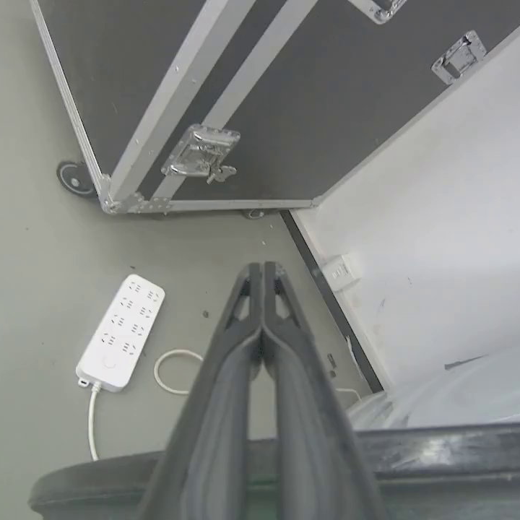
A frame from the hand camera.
Tapping the white power strip on its right edge sends it which way, away from the centre or toward the centre of the image? away from the centre
In a left-right mirrored copy of this photo, which side shows the white power strip, left or right? right
